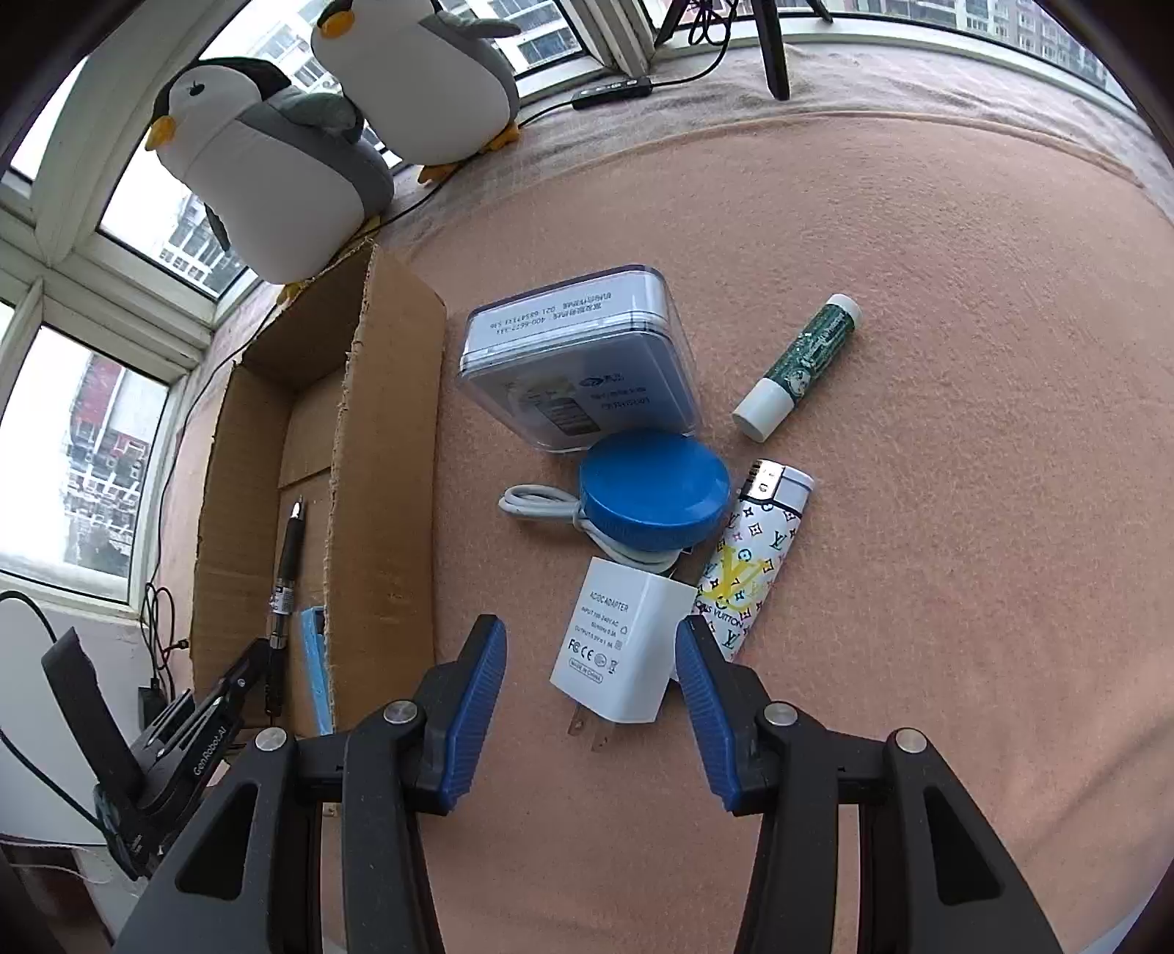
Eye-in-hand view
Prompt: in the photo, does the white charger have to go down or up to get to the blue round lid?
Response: up

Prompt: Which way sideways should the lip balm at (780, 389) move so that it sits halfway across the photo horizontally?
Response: left

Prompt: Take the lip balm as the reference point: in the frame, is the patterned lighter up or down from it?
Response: down

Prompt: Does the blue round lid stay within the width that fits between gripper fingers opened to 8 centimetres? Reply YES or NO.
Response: YES

